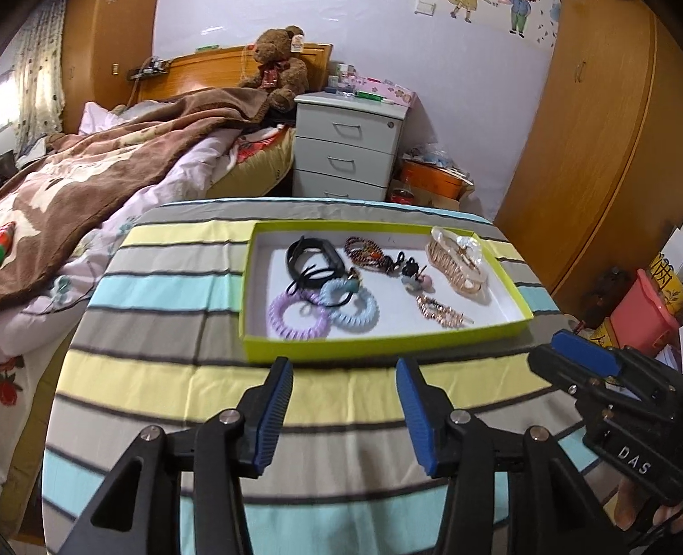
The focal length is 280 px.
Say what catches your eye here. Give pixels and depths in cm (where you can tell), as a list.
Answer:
- striped bench (167, 378): 17.5 cm
- green-rimmed tray (384, 342): 20.1 cm
- black cord tie (316, 282)

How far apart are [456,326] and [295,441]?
18.5cm

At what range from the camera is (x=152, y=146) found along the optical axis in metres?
0.685

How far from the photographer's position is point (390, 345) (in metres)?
0.207

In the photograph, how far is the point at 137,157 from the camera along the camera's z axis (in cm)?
65.7

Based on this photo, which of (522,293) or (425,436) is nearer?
(425,436)

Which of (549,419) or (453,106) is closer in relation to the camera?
(549,419)

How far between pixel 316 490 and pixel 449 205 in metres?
1.236

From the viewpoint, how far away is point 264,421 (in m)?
0.075

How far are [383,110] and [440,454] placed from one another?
39.60 inches

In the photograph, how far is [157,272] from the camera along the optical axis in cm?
25.3

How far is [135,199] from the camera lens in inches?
17.53

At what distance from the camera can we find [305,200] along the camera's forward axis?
0.393m

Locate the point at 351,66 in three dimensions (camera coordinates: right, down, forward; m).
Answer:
(0.048, -1.057, 1.093)

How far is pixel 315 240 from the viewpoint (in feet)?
0.963

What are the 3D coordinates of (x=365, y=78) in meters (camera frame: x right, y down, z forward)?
(0.106, -0.919, 1.034)

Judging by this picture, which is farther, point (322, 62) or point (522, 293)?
point (322, 62)

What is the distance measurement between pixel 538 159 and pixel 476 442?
129.6 cm
